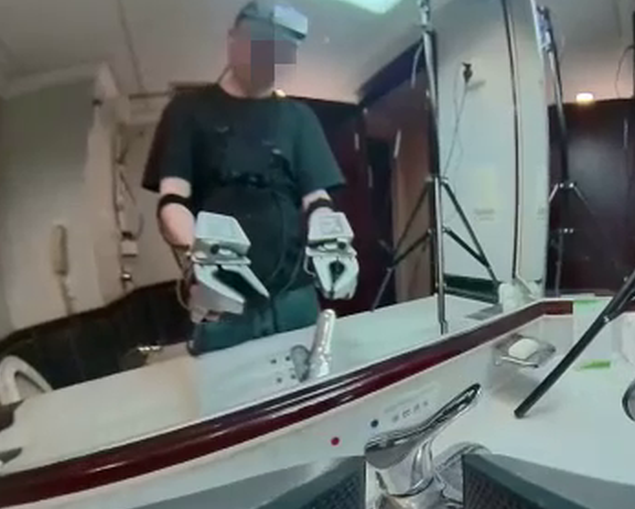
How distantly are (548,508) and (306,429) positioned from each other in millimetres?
260

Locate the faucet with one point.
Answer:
[421, 427]

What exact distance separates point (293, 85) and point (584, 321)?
2.09m

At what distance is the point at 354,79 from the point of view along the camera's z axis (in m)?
1.83

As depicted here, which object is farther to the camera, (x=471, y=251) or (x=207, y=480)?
(x=471, y=251)

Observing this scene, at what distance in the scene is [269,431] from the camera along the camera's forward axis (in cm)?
23.8

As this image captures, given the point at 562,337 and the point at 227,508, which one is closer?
the point at 227,508

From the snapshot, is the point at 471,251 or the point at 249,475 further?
the point at 471,251

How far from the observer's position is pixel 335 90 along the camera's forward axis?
6.182ft

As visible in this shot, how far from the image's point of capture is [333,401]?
0.857 feet

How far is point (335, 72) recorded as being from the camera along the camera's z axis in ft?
5.94

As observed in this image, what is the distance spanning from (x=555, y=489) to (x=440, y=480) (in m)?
0.18

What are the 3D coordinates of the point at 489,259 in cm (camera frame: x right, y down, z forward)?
(58.7, -0.6, 83.8)

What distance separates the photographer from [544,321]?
1.362ft

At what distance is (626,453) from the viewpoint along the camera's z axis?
0.14 meters

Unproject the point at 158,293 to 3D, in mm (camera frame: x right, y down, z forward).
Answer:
(-1099, 224, 1903)

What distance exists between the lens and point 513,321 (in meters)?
0.38

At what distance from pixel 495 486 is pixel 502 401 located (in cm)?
39.1
